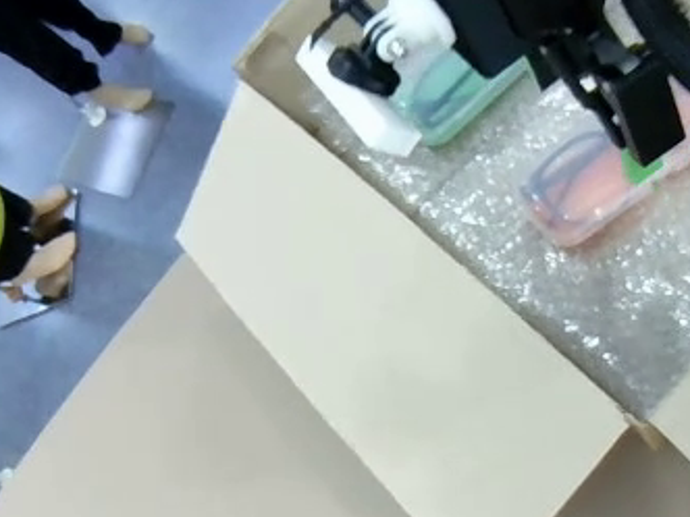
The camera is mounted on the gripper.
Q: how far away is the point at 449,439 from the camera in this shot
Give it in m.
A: approximately 0.384 m
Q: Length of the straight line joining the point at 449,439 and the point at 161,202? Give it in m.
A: approximately 1.698 m
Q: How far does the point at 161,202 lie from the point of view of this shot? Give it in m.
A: approximately 1.973 m
